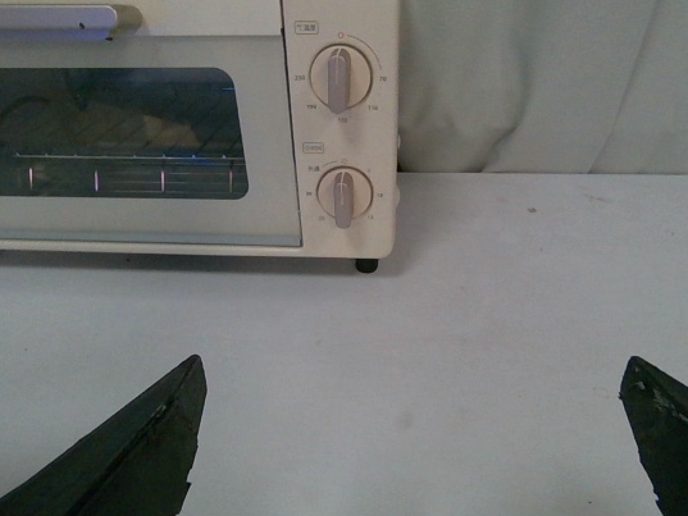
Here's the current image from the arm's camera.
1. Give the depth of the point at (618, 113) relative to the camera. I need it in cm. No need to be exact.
Approximately 49 centimetres
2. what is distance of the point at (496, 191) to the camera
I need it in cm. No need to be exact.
Approximately 50 centimetres
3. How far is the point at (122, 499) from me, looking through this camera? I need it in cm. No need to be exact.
Approximately 7 centimetres
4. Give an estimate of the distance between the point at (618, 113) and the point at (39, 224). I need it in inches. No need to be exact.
Approximately 20 inches
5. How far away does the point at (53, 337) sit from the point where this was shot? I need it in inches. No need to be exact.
Approximately 14 inches
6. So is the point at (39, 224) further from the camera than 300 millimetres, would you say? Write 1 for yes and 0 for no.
1
